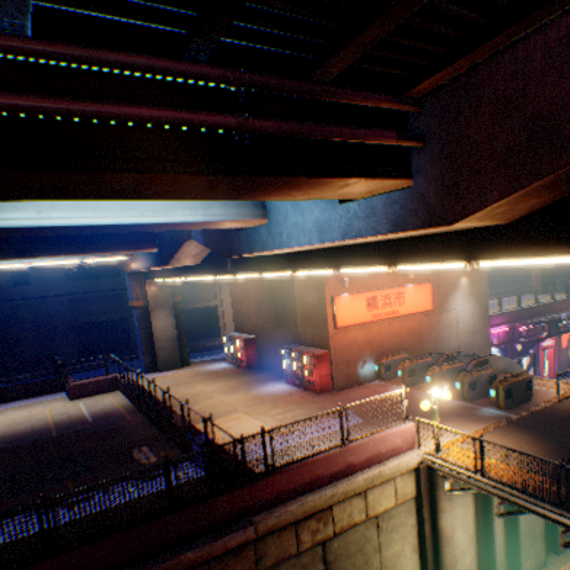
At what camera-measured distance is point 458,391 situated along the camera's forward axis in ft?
61.5

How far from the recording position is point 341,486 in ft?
42.0

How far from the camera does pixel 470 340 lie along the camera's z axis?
2747 centimetres

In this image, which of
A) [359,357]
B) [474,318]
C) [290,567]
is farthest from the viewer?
[474,318]

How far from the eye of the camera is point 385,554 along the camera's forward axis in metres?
13.8

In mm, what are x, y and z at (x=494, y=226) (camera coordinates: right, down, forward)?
(3775, -1033, 8037)

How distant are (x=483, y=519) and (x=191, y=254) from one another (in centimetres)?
1543

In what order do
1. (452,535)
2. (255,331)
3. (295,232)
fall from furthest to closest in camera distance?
(255,331), (452,535), (295,232)

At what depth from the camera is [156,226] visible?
12065mm

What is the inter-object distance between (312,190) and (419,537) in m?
12.5

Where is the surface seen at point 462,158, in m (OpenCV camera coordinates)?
(2.67, -1.87, 6.81)

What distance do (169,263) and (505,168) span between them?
1695 cm

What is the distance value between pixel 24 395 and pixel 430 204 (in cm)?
2902

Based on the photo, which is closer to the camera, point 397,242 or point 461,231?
point 461,231

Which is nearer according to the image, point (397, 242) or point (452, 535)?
point (397, 242)

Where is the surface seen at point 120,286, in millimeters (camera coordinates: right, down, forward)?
(-13777, 295, 42002)

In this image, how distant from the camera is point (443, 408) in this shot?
18172mm

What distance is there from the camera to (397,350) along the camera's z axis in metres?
24.7

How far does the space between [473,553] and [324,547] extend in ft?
18.9

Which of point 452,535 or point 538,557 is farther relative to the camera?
point 538,557

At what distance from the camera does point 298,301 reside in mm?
24939

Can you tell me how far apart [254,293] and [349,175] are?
898 inches

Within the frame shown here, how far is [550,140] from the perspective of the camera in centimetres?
560
